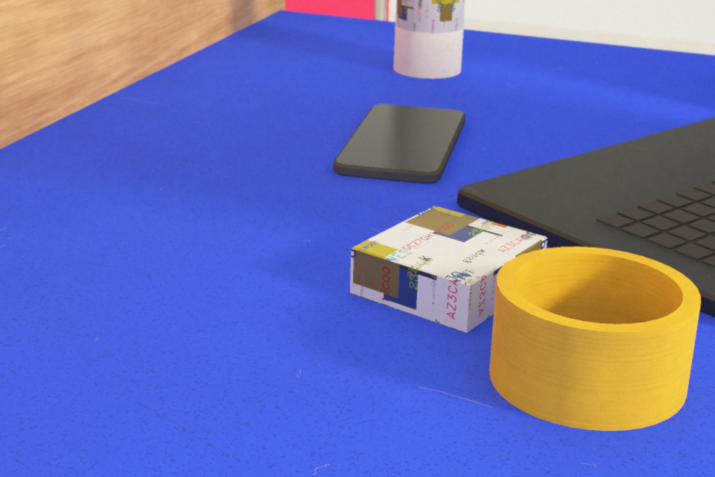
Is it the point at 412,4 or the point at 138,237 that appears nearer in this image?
the point at 138,237

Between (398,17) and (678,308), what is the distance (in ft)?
1.894

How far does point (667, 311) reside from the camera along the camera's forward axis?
0.567 metres

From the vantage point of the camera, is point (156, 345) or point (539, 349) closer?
point (539, 349)

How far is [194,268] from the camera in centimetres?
67.3

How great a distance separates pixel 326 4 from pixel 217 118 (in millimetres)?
1576

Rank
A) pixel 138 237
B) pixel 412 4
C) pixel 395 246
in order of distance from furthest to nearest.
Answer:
1. pixel 412 4
2. pixel 138 237
3. pixel 395 246

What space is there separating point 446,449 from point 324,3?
2030 mm

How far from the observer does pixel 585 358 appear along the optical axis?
51.6 centimetres

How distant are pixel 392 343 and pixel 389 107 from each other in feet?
1.240

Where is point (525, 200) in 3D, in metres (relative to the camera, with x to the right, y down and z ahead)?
(0.104, -0.023, 0.751)

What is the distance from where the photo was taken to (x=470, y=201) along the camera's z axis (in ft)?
2.491

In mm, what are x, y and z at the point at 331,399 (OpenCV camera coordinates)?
(-12, 72, 546)

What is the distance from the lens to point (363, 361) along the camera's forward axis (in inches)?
22.80

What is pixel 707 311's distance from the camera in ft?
2.080

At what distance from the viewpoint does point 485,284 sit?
61.2 cm

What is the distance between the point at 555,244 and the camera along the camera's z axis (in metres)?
0.710

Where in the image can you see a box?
(439, 266)
